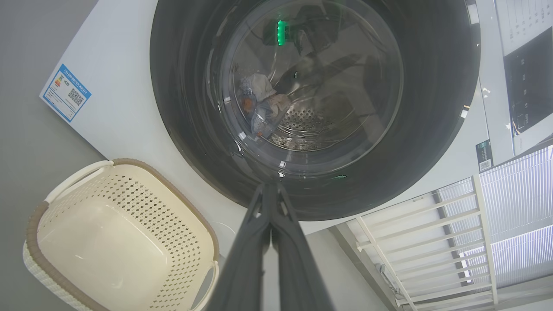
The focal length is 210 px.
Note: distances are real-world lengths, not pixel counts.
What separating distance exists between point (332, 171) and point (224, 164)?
20.5 cm

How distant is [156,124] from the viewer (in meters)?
0.410

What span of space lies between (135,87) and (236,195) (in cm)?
27.3

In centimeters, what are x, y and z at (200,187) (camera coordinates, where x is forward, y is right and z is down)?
(48.1, -17.5, 8.5)

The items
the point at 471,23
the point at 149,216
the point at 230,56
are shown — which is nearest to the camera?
the point at 471,23

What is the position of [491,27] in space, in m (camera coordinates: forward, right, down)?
(0.267, 0.293, -0.168)

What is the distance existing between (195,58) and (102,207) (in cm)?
38.5

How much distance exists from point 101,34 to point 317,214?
505 mm

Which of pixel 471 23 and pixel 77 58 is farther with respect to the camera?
pixel 77 58

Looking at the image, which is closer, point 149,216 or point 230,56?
point 230,56

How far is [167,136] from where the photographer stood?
0.421m

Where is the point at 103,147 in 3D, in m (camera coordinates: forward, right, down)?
(0.461, -0.389, -0.007)

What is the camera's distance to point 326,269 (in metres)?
1.187

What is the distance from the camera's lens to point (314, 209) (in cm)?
42.3

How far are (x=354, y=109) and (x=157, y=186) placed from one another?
0.422 m

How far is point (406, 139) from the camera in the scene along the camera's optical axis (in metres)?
0.342

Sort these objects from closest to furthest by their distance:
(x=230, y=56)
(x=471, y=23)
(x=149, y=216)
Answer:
(x=471, y=23)
(x=230, y=56)
(x=149, y=216)

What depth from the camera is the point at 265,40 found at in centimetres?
33.6

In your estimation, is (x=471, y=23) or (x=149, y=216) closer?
(x=471, y=23)

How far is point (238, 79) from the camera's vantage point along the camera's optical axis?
36.6 centimetres

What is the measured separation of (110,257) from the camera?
1.351 feet

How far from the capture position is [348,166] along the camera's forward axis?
38.8 centimetres

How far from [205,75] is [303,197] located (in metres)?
0.286
